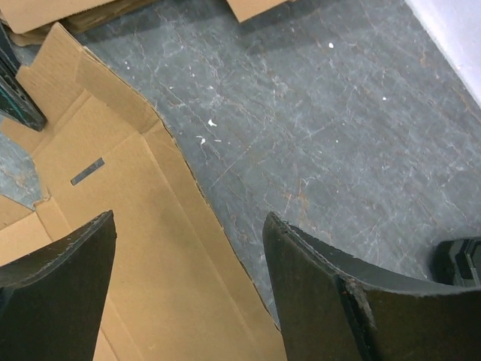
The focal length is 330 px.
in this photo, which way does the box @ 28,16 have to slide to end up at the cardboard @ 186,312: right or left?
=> Right.
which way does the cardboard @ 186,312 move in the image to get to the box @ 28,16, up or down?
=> Up.
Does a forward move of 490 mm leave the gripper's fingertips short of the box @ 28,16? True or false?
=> False.
